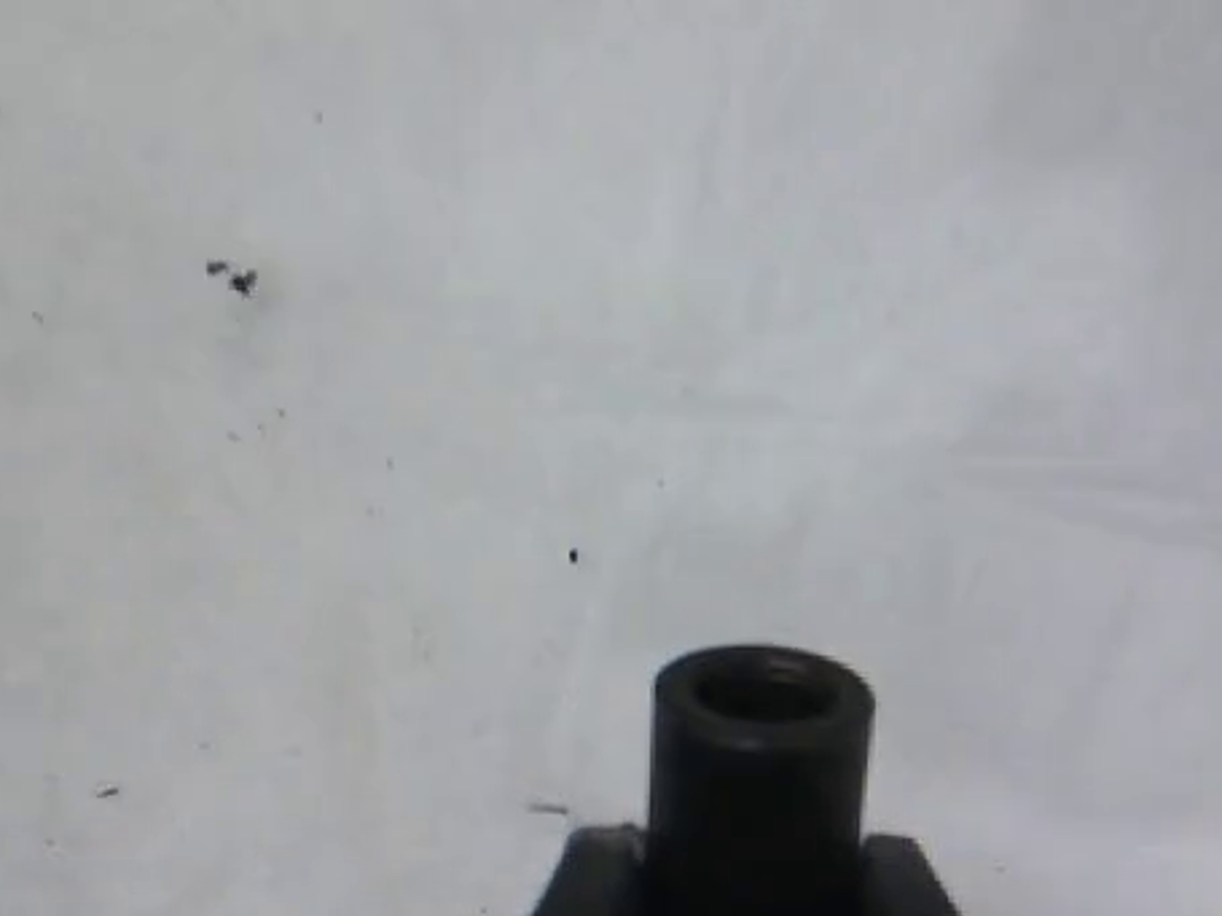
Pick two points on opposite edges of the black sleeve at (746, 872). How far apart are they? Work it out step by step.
Actual span ≈ 1.7 cm
Edge pixels: (649, 867), (856, 878)
Span in pixels = √((856 − 649)² + (878 − 867)²) = 207 px
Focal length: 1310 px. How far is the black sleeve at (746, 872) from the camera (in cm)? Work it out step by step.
Depth = focal length × actual span ÷ span in pixels = 1310 × 1.7 ÷ 207 = 10.8 cm
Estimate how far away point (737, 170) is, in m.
0.238
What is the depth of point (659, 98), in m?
0.237
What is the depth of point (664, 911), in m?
0.109
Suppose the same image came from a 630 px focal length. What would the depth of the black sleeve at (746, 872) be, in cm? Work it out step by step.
Depth = focal length × actual span ÷ span in pixels = 630 × 1.7 ÷ 207 = 5.2 cm
